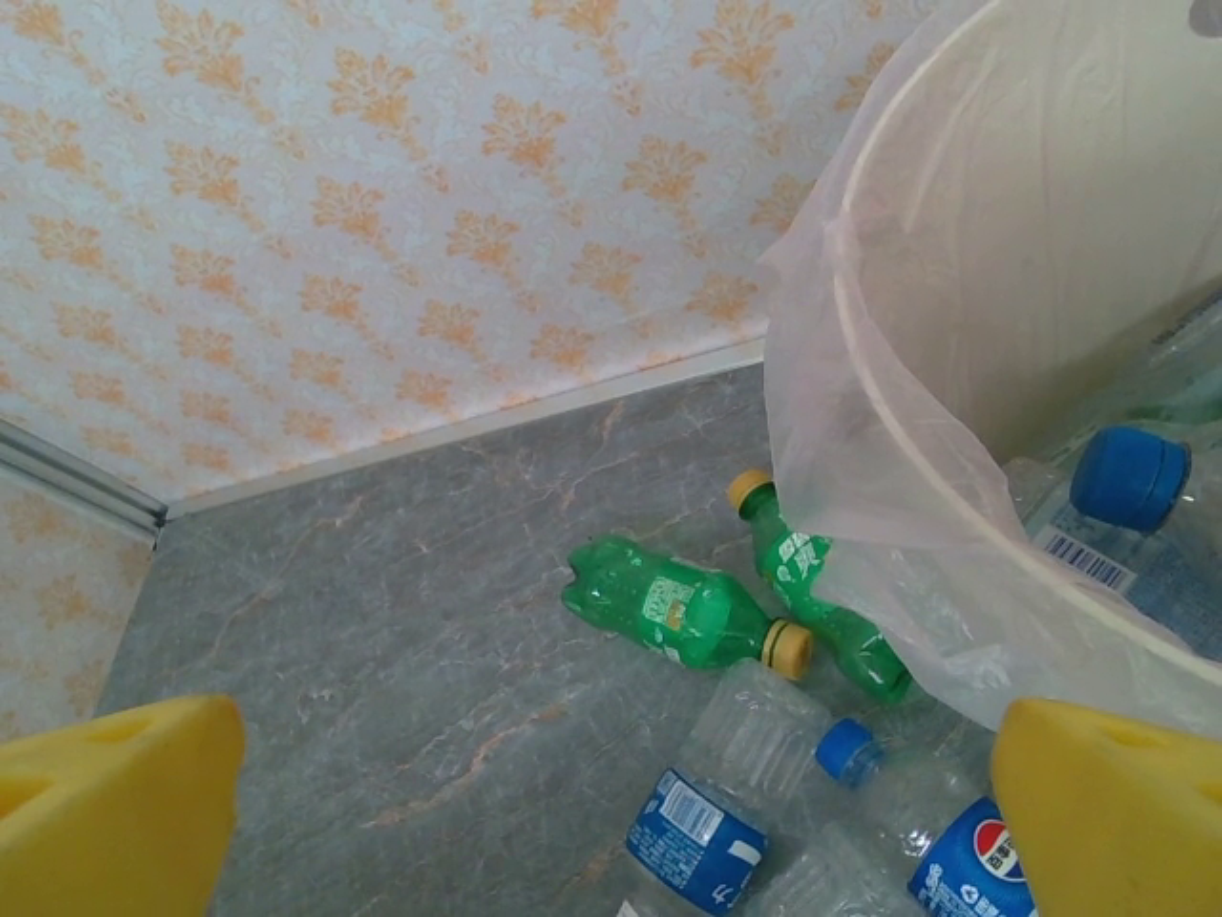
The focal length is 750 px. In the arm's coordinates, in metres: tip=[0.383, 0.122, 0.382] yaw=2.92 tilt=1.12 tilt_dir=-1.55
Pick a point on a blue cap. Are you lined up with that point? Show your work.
Blue cap: at (1131, 476)
Spot straight below the gripper: (942, 909)
Gap right in the image ≈ 0.101 m
Gap up in the image ≈ 0.099 m
Image right, in the arm's axes = (cos(yaw), sin(yaw)) = (cos(2.92), sin(2.92)) = (-0.976, 0.220)
Image up, in the arm's axes = (-sin(yaw), cos(yaw)) = (-0.220, -0.976)
Move = gap right · image right + gap up · image up = 0.101 · (-0.976, 0.220) + 0.099 · (-0.220, -0.976) = (-0.120, -0.074) m
Target = tip + move = (0.383, 0.122) + (-0.120, -0.074) = (0.263, 0.048) m
Distance to move = √((-0.120)² + (-0.074)²) = 0.141 m
Lined up (within 0.02 m)? 0.141 ≥ 0.02, so no
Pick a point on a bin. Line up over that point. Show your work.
Bin: at (1012, 218)
Spot straight below the gripper: (942, 909)
Gap right in the image ≈ 0.100 m
Gap up in the image ≈ 0.218 m
Image right, in the arm's axes = (cos(yaw), sin(yaw)) = (cos(2.92), sin(2.92)) = (-0.976, 0.220)
Image up, in the arm's axes = (-sin(yaw), cos(yaw)) = (-0.220, -0.976)
Move = gap right · image right + gap up · image up = 0.100 · (-0.976, 0.220) + 0.218 · (-0.220, -0.976) = (-0.146, -0.191) m
Target = tip + move = (0.383, 0.122) + (-0.146, -0.191) = (0.237, -0.069) m
Distance to move = √((-0.146)² + (-0.191)²) = 0.240 m
Already lined up (within 0.02 m)? 0.240 ≥ 0.02, so no
